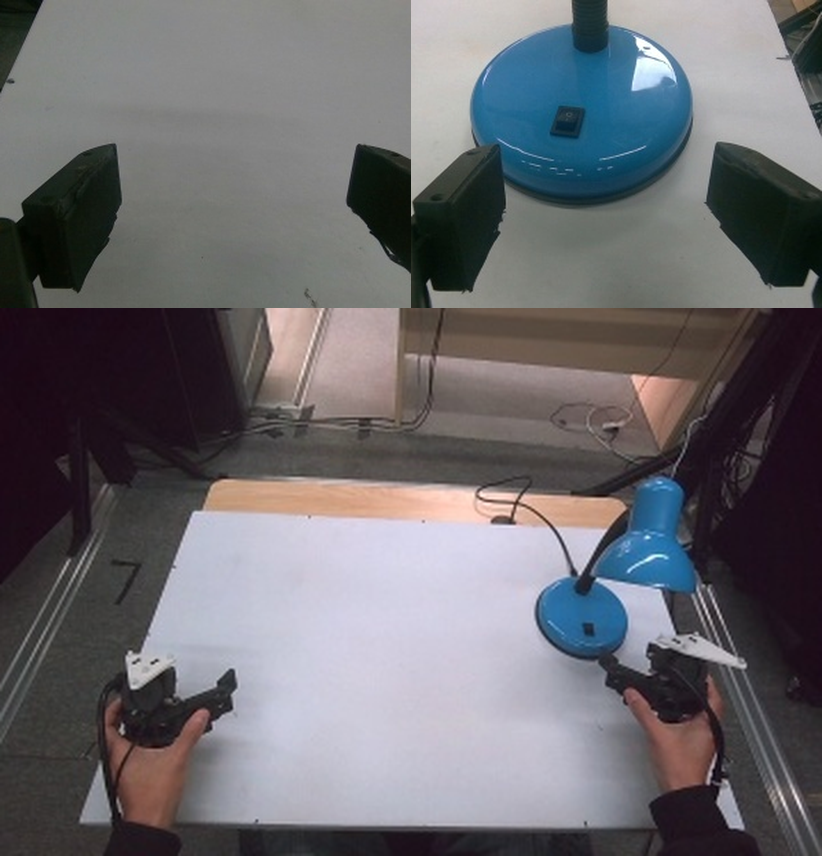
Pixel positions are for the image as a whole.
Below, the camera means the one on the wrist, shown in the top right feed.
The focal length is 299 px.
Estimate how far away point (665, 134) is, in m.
0.165
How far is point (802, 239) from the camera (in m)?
0.072
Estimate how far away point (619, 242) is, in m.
0.152
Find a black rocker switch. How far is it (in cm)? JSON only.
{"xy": [567, 123], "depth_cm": 16.4}
